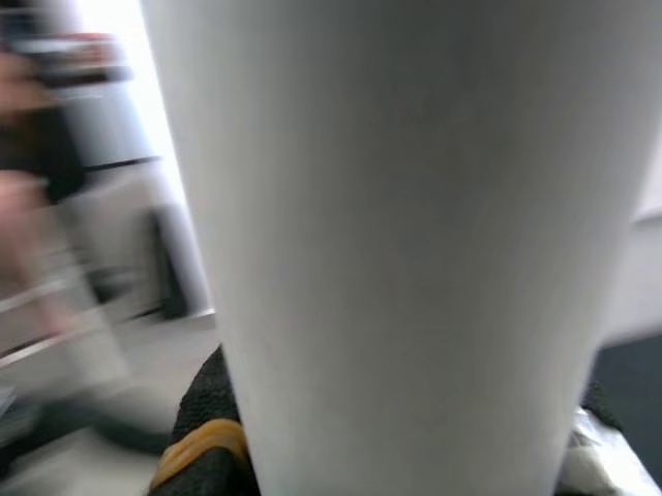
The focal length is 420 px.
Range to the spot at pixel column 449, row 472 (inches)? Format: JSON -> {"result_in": 2.4}
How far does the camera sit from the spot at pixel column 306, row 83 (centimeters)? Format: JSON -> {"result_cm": 3.8}
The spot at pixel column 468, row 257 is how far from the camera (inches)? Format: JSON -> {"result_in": 1.7}
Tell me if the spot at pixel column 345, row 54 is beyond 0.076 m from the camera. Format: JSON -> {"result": false}
